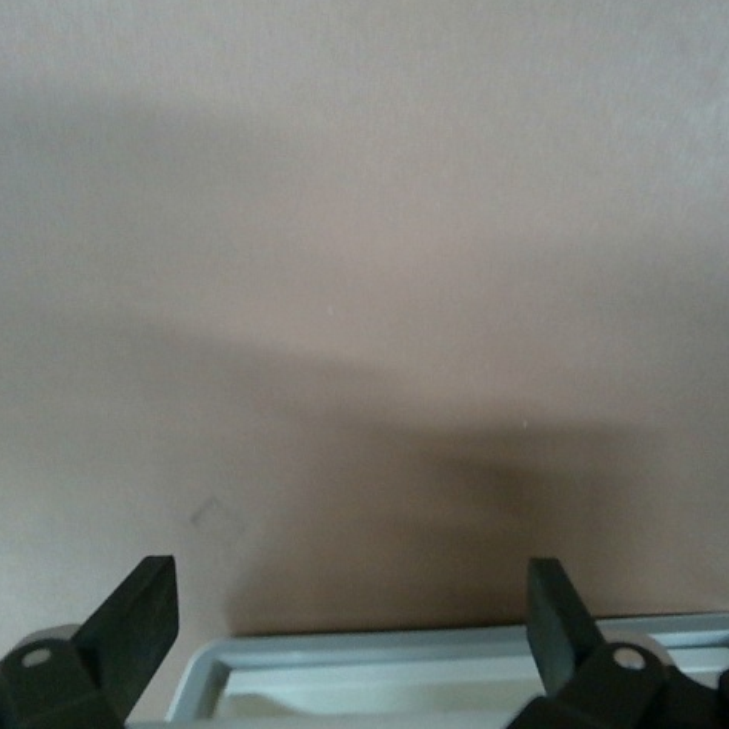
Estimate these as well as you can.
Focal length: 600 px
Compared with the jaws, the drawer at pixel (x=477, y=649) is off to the right.
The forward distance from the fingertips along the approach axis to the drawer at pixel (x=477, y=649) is 122 mm.
